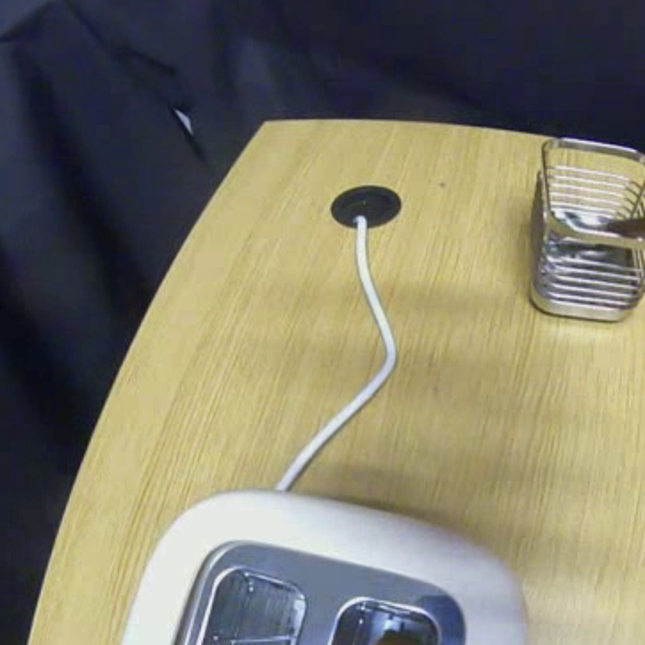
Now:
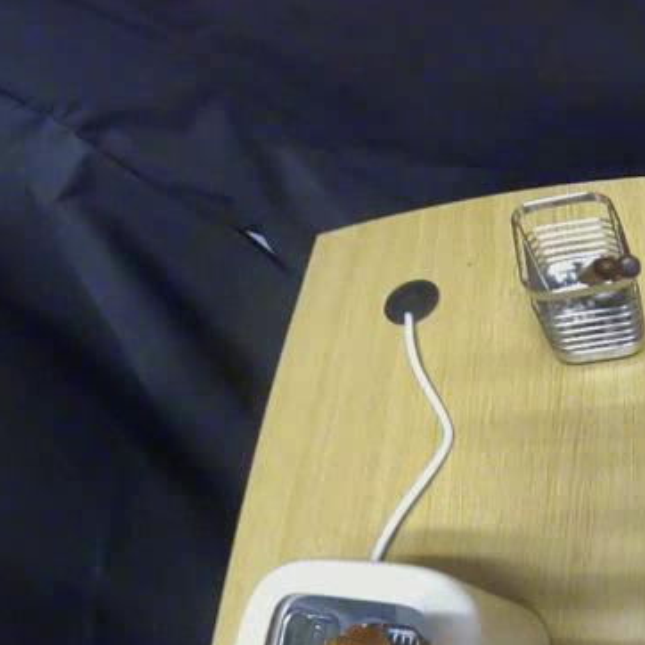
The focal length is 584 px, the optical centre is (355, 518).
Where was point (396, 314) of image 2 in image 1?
[346, 215]
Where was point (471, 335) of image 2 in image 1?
[432, 257]
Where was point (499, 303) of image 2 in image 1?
[472, 231]
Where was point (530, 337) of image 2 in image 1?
[503, 274]
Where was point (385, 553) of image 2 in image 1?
[295, 483]
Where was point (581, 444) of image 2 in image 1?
[545, 401]
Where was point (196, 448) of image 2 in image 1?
[46, 322]
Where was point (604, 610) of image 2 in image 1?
[552, 584]
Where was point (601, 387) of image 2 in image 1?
[574, 346]
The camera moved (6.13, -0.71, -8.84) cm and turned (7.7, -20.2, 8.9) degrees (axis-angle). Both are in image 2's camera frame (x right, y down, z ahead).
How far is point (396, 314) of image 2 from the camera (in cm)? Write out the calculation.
Match in image 1: (346, 215)
Lens distortion: too large to triangulate
Depth by eye ≈ 50.1 cm
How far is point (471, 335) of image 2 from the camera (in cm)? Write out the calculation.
Match in image 1: (432, 257)
Lens distortion: too large to triangulate
Depth by eye ≈ 45.4 cm
